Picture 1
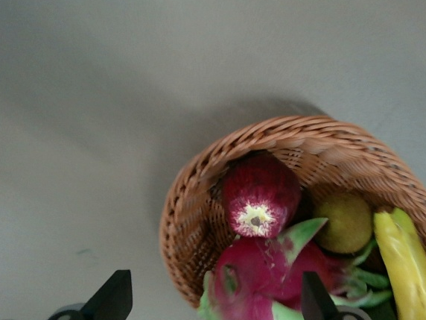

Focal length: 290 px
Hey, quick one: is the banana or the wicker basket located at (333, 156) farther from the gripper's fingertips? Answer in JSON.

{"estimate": "banana"}

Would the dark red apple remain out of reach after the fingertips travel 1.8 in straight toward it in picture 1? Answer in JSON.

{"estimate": true}

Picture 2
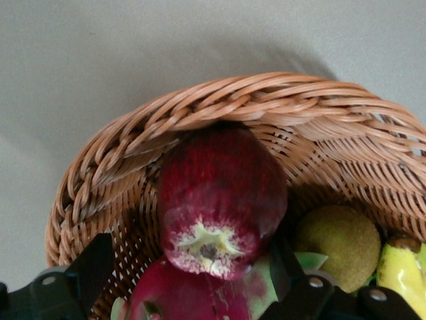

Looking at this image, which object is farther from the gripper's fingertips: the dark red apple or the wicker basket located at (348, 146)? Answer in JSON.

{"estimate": "wicker basket"}

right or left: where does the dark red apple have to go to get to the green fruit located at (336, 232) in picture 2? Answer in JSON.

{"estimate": "right"}

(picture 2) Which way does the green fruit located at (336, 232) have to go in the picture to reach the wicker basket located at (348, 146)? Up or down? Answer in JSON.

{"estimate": "up"}

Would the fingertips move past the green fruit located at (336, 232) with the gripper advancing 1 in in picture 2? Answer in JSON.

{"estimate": true}

